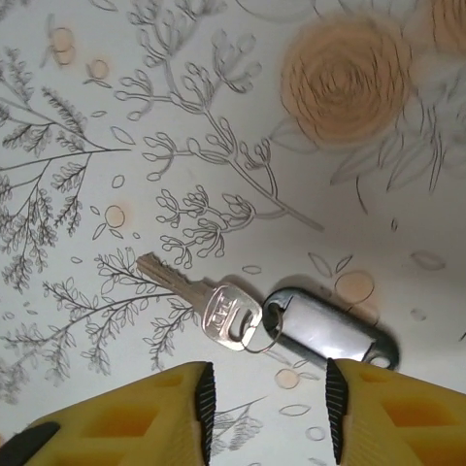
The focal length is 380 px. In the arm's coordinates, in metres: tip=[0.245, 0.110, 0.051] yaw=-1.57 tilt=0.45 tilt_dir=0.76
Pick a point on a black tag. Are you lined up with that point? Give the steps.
Black tag: pixel (332, 332)
Going straight down, the gripper lands at: (303, 325)
Error right in the picture ≈ 0.010 m
Error up in the picture ≈ -0.002 m
Picture right, in the arm's axes = (cos(yaw), sin(yaw)) = (cos(-1.57), sin(-1.57)) = (0.001, -1.000)
Picture up, in the arm's axes = (-sin(yaw), cos(yaw)) = (1.000, 0.001)
Move = error right × picture right + error up × picture up = 0.010 × (0.001, -1.000) + (-0.002) × (1.000, 0.001) = (-0.002, -0.010) m
Goal = tip + move = (0.245, 0.110) + (-0.002, -0.010) = (0.243, 0.100) m
Distance to move = √((-0.002)² + (-0.010)²) = 0.010 m
Lined up (within 0.02 m)? 0.010 < 0.02, so yes
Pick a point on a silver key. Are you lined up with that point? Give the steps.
Silver key: pixel (206, 302)
Going straight down, the gripper lands at: (303, 325)
Error right in the picture ≈ -0.037 m
Error up in the picture ≈ 0.005 m
Picture right, in the arm's axes = (cos(yaw), sin(yaw)) = (cos(-1.57), sin(-1.57)) = (0.001, -1.000)
Picture up, in the arm's axes = (-sin(yaw), cos(yaw)) = (1.000, 0.001)
Move = error right × picture right + error up × picture up = -0.037 × (0.001, -1.000) + 0.005 × (1.000, 0.001) = (0.005, 0.037) m
Goal = tip + move = (0.245, 0.110) + (0.005, 0.037) = (0.250, 0.147) m
Distance to move = √(0.005² + 0.037²) = 0.037 m
Lined up (within 0.02 m)? 0.037 ≥ 0.02, so no
